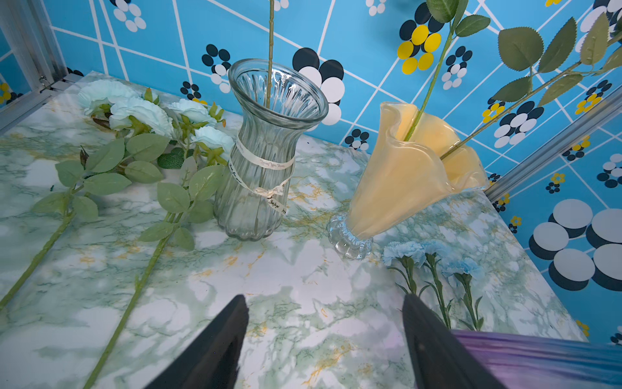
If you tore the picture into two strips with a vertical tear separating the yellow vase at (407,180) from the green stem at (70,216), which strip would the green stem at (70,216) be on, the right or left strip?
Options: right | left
left
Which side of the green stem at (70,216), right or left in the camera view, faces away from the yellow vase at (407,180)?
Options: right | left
left
